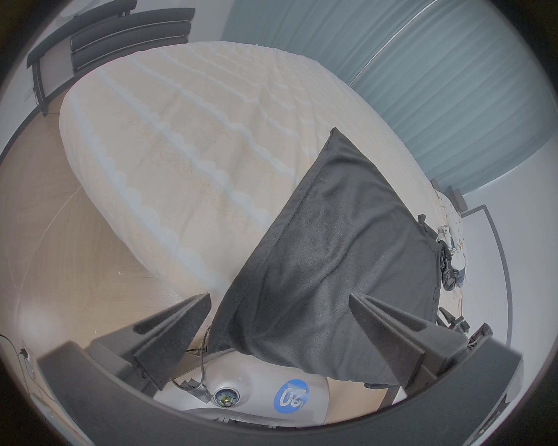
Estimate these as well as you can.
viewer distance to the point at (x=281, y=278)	13.9 cm
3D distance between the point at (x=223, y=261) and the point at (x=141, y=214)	8.9 cm
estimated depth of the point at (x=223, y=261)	12.6 cm
